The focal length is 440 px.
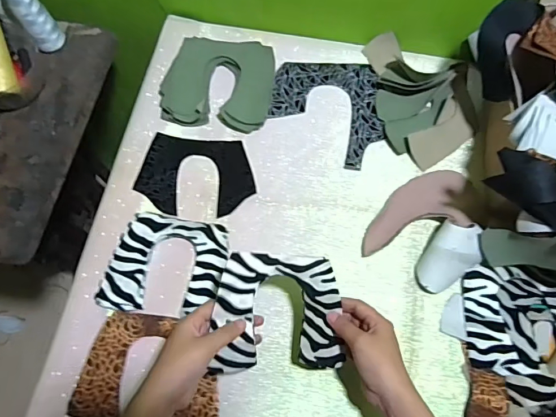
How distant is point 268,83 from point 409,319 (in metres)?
0.386

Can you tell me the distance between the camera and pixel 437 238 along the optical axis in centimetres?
55.0

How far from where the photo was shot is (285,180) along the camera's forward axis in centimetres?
62.1

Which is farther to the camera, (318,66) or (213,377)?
(318,66)

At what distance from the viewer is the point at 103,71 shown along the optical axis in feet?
2.328

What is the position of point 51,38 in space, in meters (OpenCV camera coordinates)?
(-0.338, -0.255, 0.691)

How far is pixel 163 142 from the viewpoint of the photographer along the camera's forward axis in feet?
2.086

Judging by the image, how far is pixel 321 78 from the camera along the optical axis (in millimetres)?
672

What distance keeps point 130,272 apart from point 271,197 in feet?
0.676

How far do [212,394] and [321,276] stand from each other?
0.196 m

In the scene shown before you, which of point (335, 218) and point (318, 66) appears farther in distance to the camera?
point (318, 66)

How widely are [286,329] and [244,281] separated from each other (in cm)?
11.2

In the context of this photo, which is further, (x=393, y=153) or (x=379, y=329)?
(x=393, y=153)

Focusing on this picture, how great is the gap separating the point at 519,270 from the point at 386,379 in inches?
9.62

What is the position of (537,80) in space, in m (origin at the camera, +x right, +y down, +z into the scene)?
(0.323, -0.159, 0.535)

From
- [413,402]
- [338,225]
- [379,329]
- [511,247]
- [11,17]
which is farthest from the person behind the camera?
[11,17]

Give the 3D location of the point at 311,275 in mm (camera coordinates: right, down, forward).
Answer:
(38, 75, 495)

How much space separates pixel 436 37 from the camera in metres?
0.647

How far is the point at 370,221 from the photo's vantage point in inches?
23.30

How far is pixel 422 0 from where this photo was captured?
59.1 cm

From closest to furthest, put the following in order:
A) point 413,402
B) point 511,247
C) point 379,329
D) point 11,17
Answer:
point 413,402, point 379,329, point 511,247, point 11,17

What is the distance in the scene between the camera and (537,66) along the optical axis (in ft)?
1.743

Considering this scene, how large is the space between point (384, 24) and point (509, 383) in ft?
1.667
